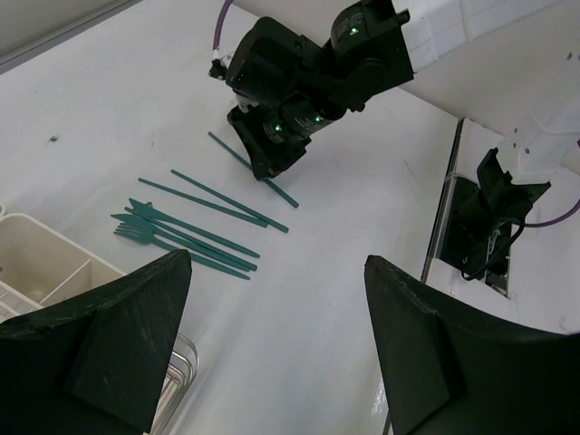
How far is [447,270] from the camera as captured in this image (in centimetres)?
52.8

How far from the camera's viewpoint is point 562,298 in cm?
55.8

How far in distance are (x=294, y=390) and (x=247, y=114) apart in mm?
324

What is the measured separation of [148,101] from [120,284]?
54.5cm

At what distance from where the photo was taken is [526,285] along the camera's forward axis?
1.823 feet

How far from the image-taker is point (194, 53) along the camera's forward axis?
667 mm

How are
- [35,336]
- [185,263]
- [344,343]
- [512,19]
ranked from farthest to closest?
1. [344,343]
2. [512,19]
3. [185,263]
4. [35,336]

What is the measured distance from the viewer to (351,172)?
1.964 ft

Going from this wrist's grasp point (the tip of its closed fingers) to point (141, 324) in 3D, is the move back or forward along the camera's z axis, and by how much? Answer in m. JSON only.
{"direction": "back", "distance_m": 0.046}

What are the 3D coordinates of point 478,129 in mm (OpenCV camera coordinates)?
(403, -195, 753)

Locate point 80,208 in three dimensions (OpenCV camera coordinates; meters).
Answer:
(-0.265, -0.015, 0.446)

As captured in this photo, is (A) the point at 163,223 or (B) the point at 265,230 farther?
(B) the point at 265,230

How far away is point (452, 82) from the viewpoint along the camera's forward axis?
28.74 inches

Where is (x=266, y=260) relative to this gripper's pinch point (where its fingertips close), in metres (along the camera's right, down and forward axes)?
(-0.024, 0.036, 0.323)

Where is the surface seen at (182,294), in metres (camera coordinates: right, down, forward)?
(-0.043, 0.029, 0.142)

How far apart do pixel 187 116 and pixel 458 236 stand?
0.477 meters

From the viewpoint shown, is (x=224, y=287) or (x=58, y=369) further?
(x=224, y=287)

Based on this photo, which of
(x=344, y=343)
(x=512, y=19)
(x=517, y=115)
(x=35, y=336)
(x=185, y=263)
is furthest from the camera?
(x=517, y=115)

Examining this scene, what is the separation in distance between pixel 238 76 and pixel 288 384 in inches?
12.87

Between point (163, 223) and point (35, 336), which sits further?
point (163, 223)

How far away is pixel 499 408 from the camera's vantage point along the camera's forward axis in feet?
0.189

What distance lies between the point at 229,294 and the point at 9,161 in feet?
1.103

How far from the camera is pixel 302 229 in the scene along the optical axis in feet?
1.682

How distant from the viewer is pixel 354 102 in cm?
33.8

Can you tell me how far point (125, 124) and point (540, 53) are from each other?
2.376 ft

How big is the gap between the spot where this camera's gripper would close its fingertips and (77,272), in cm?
16.1

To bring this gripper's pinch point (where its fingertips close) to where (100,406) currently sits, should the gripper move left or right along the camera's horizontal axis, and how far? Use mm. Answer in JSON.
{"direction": "left", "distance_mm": 38}
